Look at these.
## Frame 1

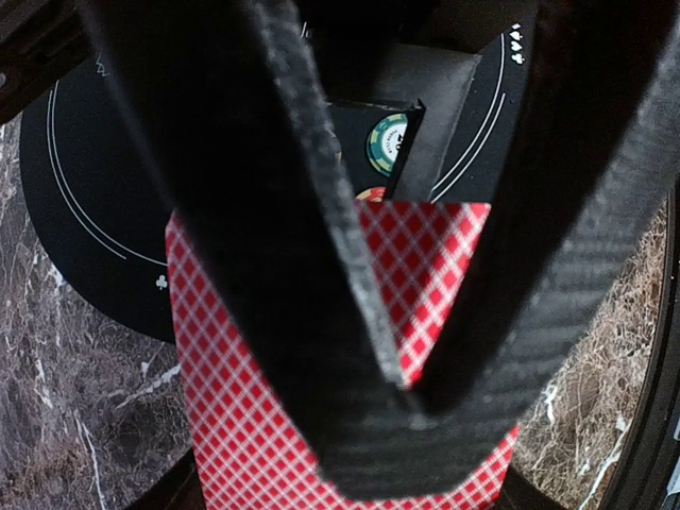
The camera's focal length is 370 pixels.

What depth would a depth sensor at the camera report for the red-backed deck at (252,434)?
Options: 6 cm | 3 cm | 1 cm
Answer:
6 cm
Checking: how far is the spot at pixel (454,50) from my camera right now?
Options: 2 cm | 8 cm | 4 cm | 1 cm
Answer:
8 cm
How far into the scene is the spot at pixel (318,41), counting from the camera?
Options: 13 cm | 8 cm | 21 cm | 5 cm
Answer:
8 cm
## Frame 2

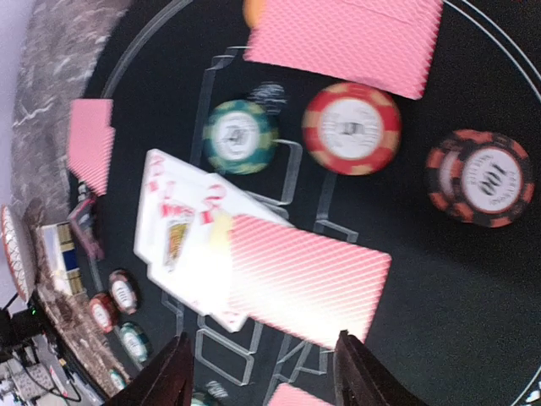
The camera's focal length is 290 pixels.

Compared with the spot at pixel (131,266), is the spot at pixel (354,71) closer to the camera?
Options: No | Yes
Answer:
Yes
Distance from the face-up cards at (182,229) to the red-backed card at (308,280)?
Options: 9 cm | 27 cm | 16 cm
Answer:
9 cm
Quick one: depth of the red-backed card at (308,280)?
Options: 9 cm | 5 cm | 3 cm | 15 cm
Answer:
15 cm
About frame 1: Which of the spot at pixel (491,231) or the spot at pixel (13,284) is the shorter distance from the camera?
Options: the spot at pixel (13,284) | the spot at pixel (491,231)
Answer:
the spot at pixel (491,231)
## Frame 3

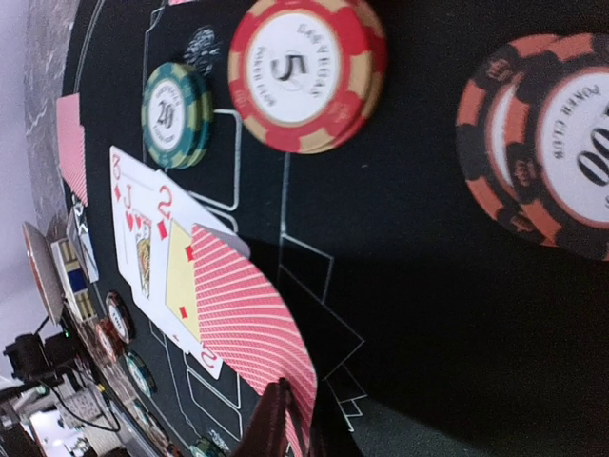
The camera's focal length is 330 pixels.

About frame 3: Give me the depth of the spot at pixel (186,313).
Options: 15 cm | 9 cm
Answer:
15 cm
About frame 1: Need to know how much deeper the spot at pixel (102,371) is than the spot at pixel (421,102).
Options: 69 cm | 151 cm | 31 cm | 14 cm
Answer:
14 cm
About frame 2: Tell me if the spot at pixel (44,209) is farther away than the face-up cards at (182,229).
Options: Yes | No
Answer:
Yes
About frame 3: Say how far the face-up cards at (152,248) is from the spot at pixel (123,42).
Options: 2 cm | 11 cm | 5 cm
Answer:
11 cm
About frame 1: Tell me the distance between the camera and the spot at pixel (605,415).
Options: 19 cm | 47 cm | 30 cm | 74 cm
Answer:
19 cm
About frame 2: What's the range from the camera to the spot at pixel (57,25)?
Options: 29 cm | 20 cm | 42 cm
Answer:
29 cm
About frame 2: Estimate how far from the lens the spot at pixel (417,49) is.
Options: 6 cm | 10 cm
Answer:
10 cm
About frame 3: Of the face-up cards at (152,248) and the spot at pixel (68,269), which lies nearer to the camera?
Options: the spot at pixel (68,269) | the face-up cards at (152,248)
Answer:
the face-up cards at (152,248)
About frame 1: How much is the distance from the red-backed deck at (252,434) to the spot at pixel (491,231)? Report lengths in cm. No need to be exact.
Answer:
5 cm
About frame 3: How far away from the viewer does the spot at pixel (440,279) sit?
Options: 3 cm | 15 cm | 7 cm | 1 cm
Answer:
7 cm
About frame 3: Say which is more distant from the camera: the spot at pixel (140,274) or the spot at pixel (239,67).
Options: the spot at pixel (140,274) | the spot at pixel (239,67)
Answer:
the spot at pixel (140,274)
